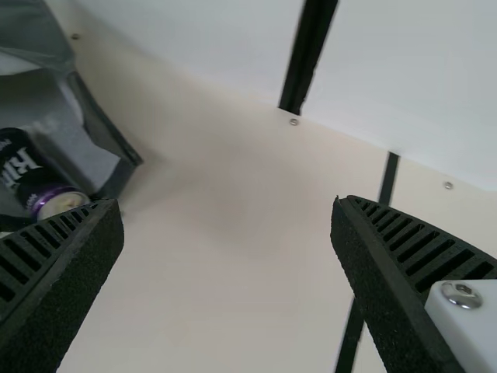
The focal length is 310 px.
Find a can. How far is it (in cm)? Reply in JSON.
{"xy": [39, 186], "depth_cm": 31.6}
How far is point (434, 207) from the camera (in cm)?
44.2
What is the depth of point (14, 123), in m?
0.440
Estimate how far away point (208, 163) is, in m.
0.439
